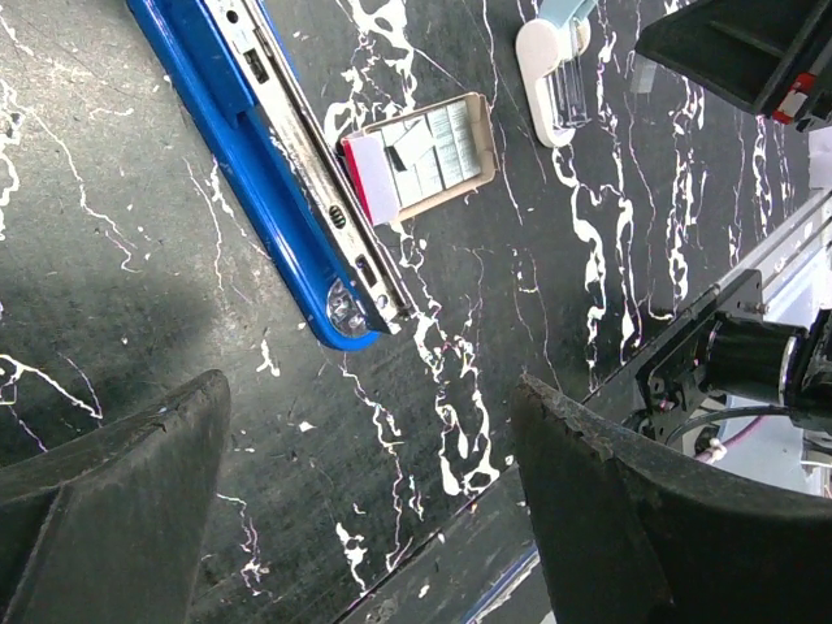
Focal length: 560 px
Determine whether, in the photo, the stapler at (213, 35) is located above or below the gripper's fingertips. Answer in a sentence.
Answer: In the photo, the stapler at (213, 35) is above the gripper's fingertips.
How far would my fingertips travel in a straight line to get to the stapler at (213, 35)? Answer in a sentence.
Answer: From the end effector fingertips to the stapler at (213, 35) it is 113 mm.
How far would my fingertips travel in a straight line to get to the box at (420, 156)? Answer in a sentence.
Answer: From the end effector fingertips to the box at (420, 156) it is 125 mm.
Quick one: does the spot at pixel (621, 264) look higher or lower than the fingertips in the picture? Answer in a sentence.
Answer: The spot at pixel (621, 264) is higher in the picture.
